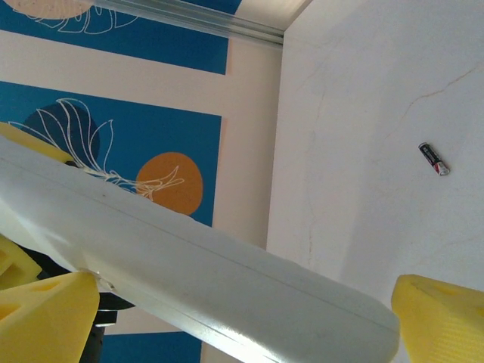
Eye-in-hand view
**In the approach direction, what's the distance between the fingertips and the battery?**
Around 22.9 cm

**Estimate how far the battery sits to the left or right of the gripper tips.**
Right: 19.8 cm

